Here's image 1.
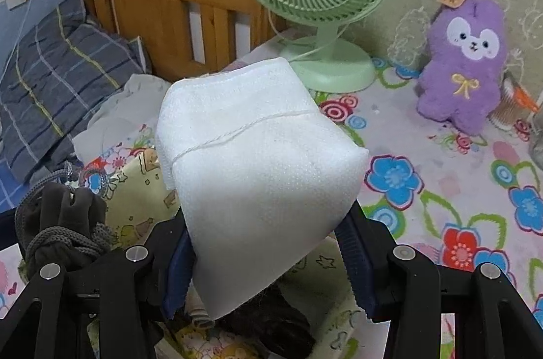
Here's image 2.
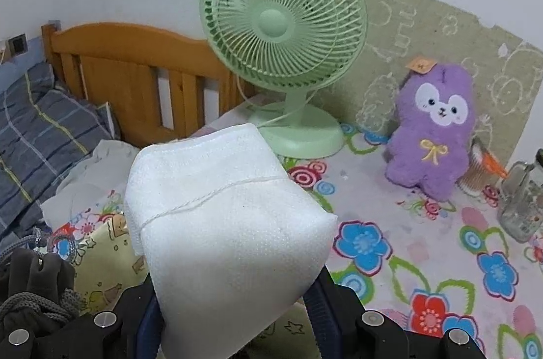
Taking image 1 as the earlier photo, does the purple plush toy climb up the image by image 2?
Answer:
No
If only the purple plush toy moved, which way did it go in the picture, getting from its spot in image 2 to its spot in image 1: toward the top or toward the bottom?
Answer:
Toward the top
